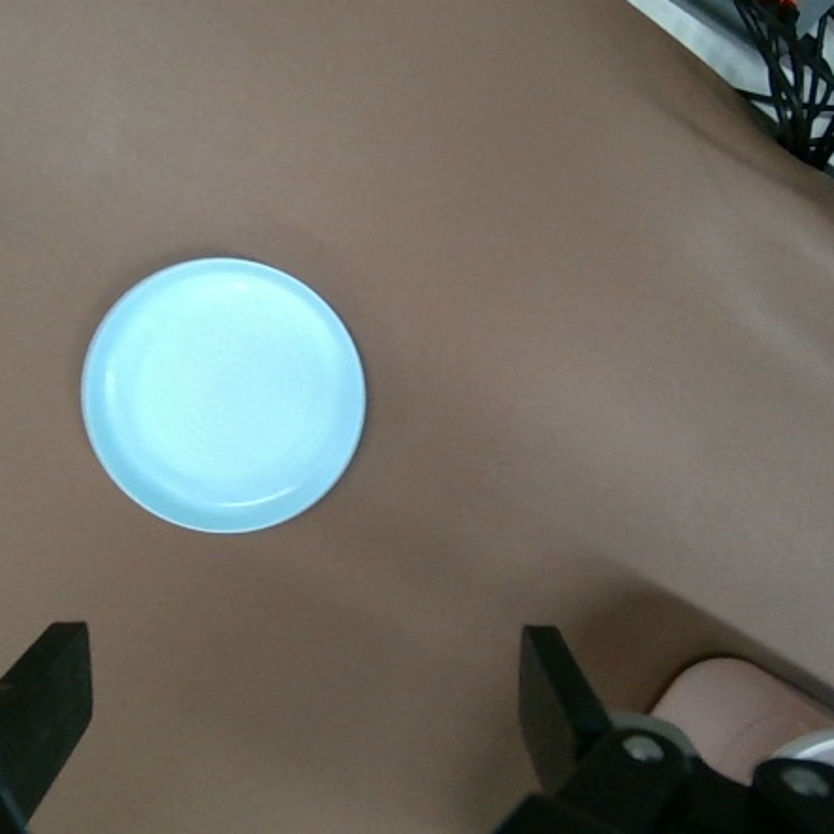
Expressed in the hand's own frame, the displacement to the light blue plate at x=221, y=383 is 0.08 meters to the left, 0.04 meters up and 0.34 meters forward.
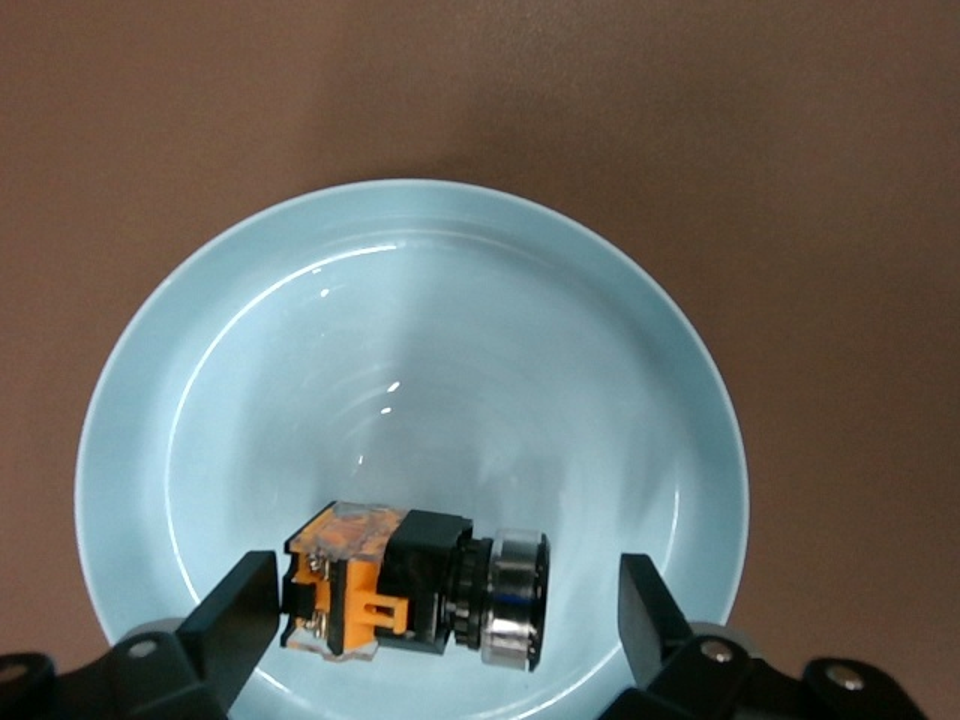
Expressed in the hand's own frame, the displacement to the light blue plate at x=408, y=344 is 0.01 meters to the left, 0.07 meters up and 0.01 meters forward.
